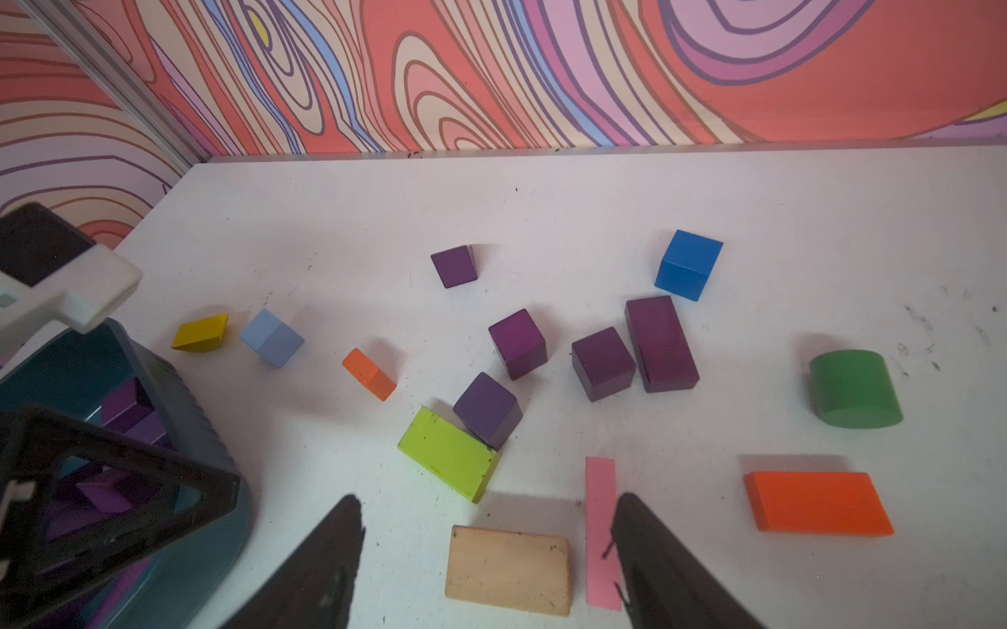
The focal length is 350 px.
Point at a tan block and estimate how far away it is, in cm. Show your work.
Pixel: (510, 570)
Edges: (447, 564), (572, 577)
Apparent size = √((572 − 447)² + (577 − 564)²) = 126 px
Physical size ≈ 6.2 cm
Depth = focal length × physical size / apparent size = 350 × 6.2 / 126 = 17.2 cm
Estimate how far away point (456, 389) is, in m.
0.263
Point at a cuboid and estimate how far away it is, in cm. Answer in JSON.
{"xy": [661, 343], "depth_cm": 22.9}
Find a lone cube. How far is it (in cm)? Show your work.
Pixel: (453, 265)
Edges: (437, 272), (474, 261)
Apparent size = √((474 − 437)² + (272 − 261)²) = 39 px
Physical size ≈ 3.2 cm
Depth = focal length × physical size / apparent size = 350 × 3.2 / 39 = 28.7 cm
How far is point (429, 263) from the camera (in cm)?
33.5
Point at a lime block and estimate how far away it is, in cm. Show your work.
Pixel: (448, 453)
Edges: (408, 429), (489, 480)
Apparent size = √((489 − 408)² + (480 − 429)²) = 96 px
Physical size ≈ 6.3 cm
Depth = focal length × physical size / apparent size = 350 × 6.3 / 96 = 23.0 cm
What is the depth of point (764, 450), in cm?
20.0
